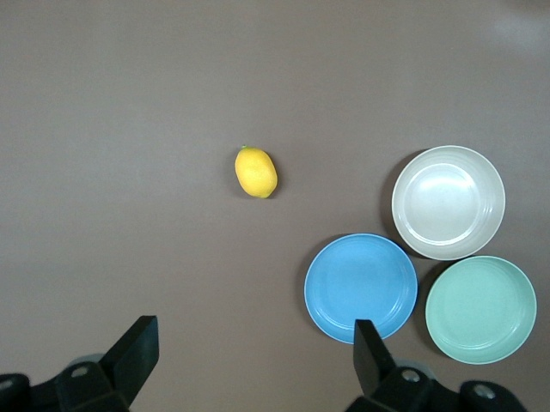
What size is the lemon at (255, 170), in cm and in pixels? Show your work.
Real size ≈ 8.7 cm
Edges: (247, 146), (264, 197)
Apparent size = √((264 − 247)² + (197 − 146)²) = 54 px
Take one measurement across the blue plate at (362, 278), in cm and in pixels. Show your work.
Real size ≈ 19.6 cm
Edges: (305, 296), (416, 278)
Apparent size = √((416 − 305)² + (296 − 278)²) = 112 px
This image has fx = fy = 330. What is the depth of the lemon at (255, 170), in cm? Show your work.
Distance = focal length × real size / apparent size = 330 × 8.7 / 54 = 53.2 cm
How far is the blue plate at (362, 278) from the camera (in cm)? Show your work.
Distance = focal length × real size / apparent size = 330 × 19.6 / 112 = 57.8 cm
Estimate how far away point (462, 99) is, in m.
0.58
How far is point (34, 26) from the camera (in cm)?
56.2
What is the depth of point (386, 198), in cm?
59.2
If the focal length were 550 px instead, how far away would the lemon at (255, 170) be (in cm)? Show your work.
Distance = focal length × real size / apparent size = 550 × 8.7 / 54 = 88.6 cm
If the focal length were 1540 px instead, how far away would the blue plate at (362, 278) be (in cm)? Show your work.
Distance = focal length × real size / apparent size = 1540 × 19.6 / 112 = 269.5 cm
